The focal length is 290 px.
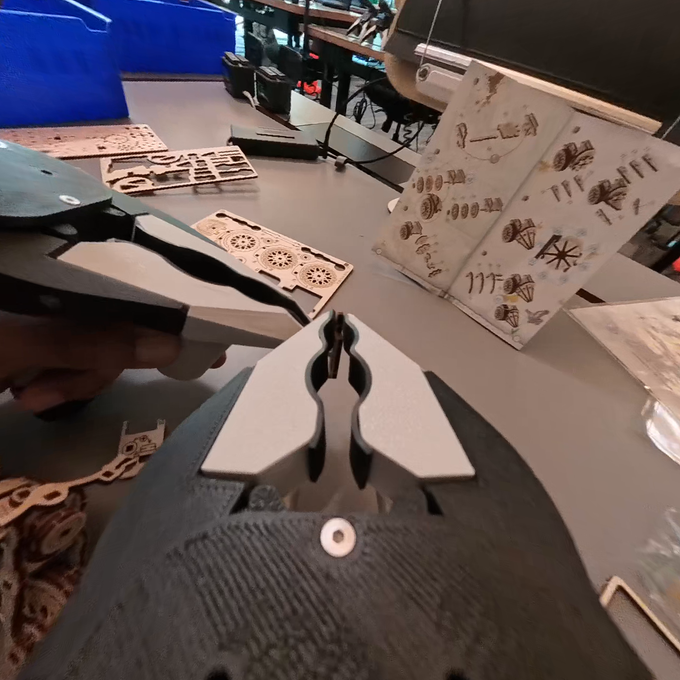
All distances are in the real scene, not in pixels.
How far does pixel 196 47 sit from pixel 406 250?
2.443 feet

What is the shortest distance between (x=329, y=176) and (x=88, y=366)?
0.412 metres

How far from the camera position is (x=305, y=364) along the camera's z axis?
9.7 cm

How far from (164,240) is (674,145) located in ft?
1.034

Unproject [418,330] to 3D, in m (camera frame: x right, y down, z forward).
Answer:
(0.071, -0.009, 0.256)

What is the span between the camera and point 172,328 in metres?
0.109

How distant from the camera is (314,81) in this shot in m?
2.409

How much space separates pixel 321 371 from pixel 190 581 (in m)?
0.067

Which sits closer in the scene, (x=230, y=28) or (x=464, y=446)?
(x=464, y=446)

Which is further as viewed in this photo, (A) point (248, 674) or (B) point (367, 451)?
(B) point (367, 451)

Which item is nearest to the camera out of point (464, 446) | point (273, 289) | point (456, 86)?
point (464, 446)

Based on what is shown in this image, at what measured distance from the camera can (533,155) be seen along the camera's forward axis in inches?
8.90

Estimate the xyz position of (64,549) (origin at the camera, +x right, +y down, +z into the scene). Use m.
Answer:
(-0.105, 0.080, 0.109)

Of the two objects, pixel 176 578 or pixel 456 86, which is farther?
pixel 456 86

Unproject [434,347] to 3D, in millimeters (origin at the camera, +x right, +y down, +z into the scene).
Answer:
(81, 7, 245)

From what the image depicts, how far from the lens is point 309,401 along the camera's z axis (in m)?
0.082

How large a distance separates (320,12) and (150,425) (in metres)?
2.499

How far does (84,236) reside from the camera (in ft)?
0.392

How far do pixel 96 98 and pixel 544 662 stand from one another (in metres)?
0.637

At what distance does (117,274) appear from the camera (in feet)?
0.328

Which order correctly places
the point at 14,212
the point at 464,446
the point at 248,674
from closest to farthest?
the point at 248,674 → the point at 464,446 → the point at 14,212

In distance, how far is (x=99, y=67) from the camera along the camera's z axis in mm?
379

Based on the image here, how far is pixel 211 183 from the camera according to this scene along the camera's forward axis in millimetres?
352
